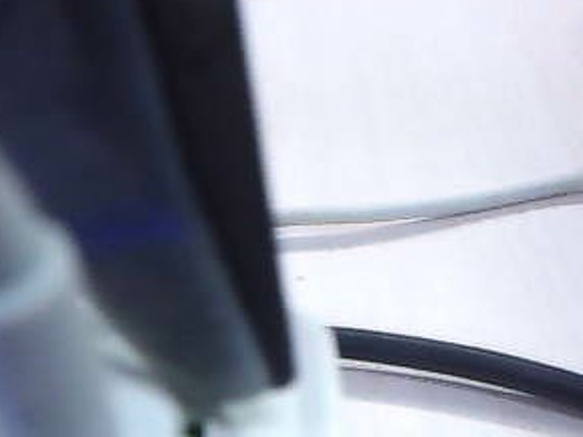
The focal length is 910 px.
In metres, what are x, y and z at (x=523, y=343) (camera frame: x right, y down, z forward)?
(0.053, 0.029, 0.210)

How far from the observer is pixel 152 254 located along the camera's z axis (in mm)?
58

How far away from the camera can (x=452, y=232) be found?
0.24 meters

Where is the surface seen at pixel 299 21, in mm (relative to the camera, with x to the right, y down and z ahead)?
(3, -70, 337)

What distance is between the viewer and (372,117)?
286 millimetres

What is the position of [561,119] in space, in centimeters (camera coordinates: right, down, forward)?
(7.9, -2.9, 27.9)

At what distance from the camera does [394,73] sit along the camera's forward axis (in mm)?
305

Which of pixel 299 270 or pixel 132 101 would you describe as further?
pixel 299 270

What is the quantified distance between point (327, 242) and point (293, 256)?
0.01 m

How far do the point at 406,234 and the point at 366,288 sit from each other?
0.02m

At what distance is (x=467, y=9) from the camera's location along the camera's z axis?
1.100 feet

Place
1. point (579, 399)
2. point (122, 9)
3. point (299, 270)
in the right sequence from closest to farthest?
point (122, 9) → point (579, 399) → point (299, 270)

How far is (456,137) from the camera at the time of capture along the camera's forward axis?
275 millimetres

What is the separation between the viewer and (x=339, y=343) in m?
0.21

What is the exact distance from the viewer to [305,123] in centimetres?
28.6

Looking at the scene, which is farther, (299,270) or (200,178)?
(299,270)

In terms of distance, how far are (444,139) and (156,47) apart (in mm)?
230

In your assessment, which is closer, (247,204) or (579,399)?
(247,204)

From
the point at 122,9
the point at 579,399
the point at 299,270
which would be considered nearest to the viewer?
the point at 122,9

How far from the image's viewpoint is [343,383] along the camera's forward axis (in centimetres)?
20.4

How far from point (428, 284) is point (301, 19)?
144 mm

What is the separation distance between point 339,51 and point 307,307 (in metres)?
0.12
